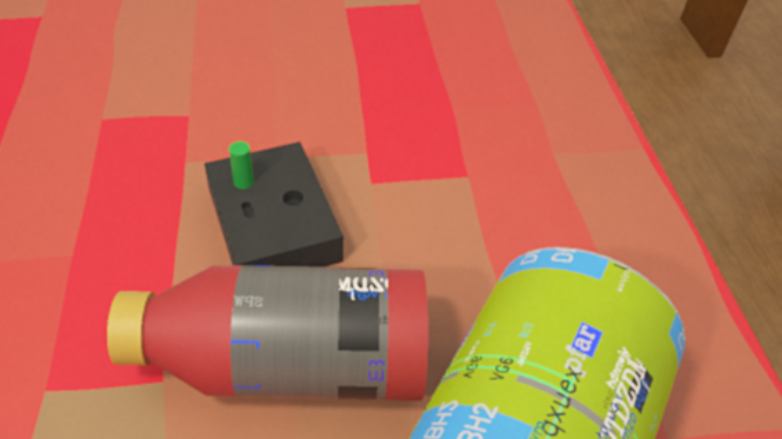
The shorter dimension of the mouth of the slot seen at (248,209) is 0.5 cm.
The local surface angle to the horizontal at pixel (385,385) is 82 degrees.
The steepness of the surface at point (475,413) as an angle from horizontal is 29 degrees.
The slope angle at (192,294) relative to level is 29 degrees.
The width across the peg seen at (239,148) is 1.0 cm.
